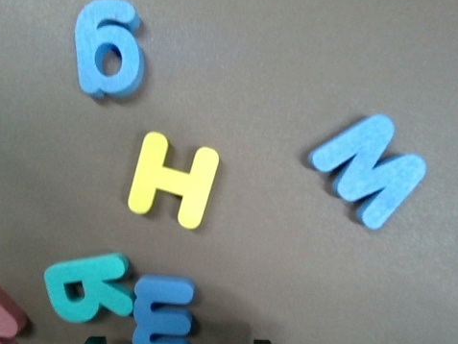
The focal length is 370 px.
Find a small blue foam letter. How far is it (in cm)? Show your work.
Position in the image: (393, 179)
Edges: (343, 132), (402, 201)
Apparent span = sqrt((402 - 343)^2 + (201 - 132)^2) = 91 px
Actual span ≈ 3.5 cm
Distance = focal length * actual span / apparent span = 370 * 3.5 / 91 = 14.2 cm
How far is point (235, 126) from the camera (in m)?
0.146
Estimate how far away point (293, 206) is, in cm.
15.1
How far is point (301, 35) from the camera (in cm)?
14.0
